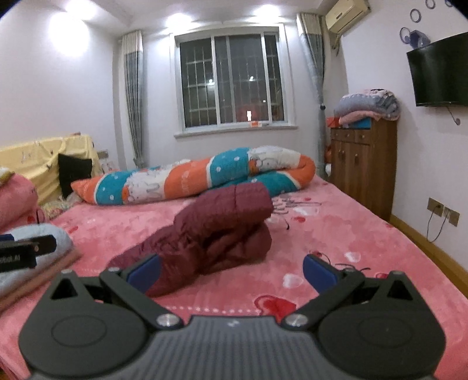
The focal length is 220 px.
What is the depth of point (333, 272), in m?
0.09
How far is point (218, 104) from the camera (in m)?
2.39
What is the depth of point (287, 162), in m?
1.00
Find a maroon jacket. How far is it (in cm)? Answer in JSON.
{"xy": [221, 231], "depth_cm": 47.5}
